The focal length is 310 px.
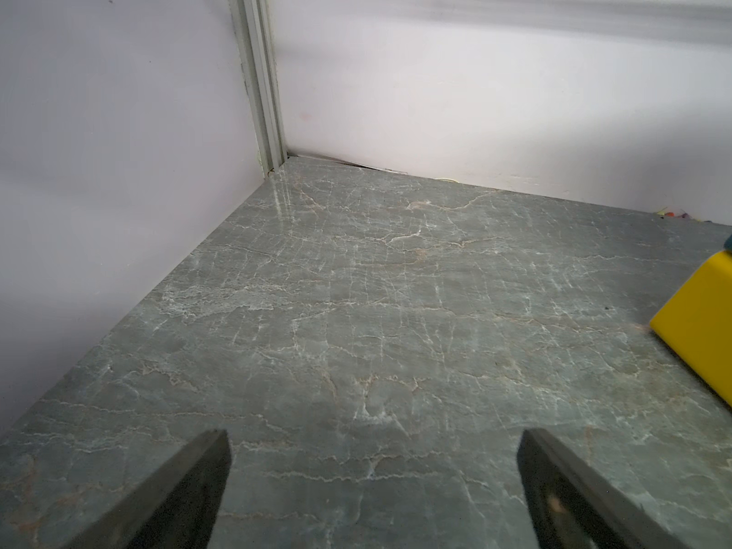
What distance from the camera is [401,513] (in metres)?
0.165

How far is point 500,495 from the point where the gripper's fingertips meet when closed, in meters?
0.124

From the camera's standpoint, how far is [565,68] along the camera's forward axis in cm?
33.6

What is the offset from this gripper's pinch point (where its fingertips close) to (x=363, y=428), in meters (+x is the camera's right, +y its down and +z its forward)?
(-0.002, 0.041, 0.099)

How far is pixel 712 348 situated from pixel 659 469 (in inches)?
3.51

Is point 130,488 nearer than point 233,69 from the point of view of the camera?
Yes

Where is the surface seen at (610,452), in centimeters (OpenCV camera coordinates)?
(14.8, 10.1, 18.7)

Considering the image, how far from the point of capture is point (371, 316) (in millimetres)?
257

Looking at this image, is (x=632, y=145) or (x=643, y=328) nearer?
(x=643, y=328)

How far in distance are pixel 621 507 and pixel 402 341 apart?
173 millimetres

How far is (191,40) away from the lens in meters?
0.302

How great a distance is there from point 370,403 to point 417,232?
18.8cm

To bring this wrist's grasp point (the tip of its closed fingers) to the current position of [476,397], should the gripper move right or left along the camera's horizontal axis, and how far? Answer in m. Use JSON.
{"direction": "right", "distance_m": 0.074}

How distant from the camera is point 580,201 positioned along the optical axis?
0.404m

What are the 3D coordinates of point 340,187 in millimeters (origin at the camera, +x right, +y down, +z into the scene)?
(-33, -106, 403)

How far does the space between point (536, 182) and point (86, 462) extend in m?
0.498

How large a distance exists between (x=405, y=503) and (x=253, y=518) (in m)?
0.081

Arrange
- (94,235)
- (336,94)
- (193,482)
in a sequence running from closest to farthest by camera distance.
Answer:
(193,482)
(94,235)
(336,94)

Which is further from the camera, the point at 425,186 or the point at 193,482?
the point at 425,186

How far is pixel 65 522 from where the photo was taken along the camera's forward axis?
6.42 inches

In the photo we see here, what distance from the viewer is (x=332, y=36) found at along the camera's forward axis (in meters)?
0.371

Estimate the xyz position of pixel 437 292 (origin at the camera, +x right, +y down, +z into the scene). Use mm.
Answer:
(64, 15, 276)

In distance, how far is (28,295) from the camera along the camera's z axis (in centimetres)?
20.9

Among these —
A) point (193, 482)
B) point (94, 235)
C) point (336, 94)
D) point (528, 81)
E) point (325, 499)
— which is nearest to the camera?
point (193, 482)

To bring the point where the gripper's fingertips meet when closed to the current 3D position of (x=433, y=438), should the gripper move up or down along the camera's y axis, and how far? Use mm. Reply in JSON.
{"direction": "down", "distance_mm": 46}

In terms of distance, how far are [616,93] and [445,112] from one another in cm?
18.3

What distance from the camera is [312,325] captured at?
0.819 feet
